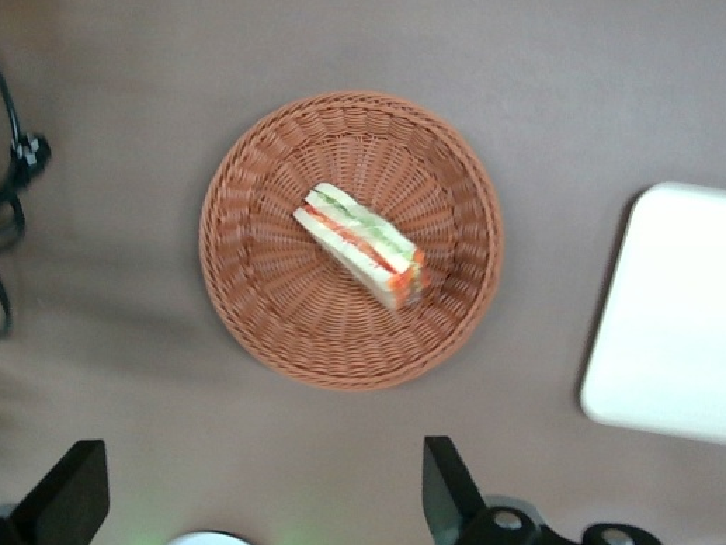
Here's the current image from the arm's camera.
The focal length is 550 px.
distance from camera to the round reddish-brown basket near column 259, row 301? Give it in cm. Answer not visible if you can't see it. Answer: 57.2 cm
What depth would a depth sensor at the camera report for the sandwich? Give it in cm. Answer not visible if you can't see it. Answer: 48.0 cm
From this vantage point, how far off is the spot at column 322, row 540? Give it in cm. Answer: 66.1 cm
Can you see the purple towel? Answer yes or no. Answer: no
